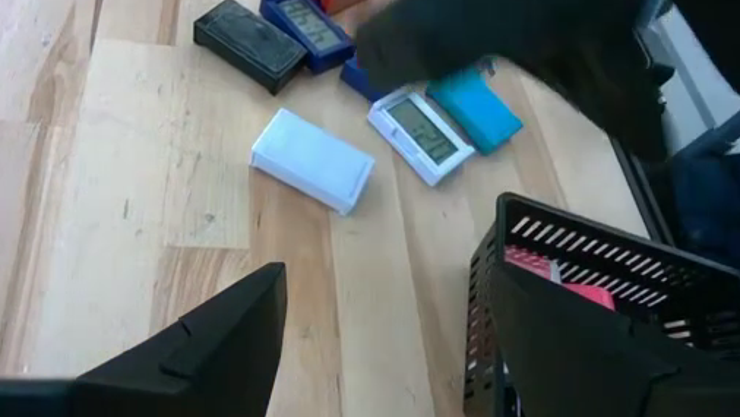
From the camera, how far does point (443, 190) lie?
0.968ft

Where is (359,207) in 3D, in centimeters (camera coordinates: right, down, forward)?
(-0.6, -0.1, 26.9)

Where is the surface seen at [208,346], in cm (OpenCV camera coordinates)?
(-2.2, 1.9, 6.5)

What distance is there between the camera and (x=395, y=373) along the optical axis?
0.767 ft

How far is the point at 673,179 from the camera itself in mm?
726

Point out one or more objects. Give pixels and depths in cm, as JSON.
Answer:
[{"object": "black tray", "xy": [708, 291], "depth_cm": 27.2}]

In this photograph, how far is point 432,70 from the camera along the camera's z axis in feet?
0.404

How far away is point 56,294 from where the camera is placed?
0.649 ft

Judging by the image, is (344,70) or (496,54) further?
(344,70)

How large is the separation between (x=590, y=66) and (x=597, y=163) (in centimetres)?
21.9

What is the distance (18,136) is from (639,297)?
34.8 centimetres

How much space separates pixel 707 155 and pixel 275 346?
0.926 metres

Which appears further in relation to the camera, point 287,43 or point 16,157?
point 287,43

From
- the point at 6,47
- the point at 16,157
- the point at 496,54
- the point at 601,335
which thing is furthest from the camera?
the point at 6,47

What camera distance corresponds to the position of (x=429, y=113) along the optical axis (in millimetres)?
301

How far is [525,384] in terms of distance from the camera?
9.3 cm

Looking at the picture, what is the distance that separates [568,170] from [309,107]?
188 millimetres

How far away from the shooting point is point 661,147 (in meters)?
0.169
